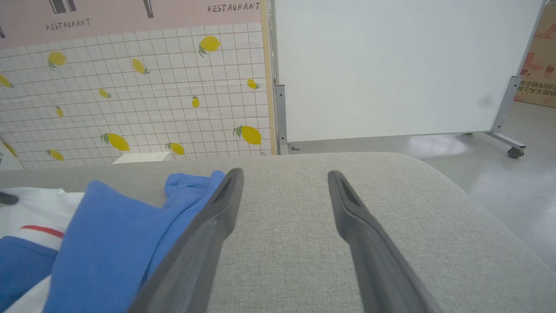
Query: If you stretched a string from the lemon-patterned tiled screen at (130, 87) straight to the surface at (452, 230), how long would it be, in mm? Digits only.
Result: 1025
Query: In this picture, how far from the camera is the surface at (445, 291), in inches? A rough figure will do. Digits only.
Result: 7
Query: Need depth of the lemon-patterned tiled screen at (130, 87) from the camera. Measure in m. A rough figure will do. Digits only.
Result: 0.82
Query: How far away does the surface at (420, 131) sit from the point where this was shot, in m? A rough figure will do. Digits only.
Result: 1.11
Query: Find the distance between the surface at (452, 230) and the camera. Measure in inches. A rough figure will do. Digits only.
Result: 9
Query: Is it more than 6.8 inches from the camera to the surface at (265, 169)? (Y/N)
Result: Y.
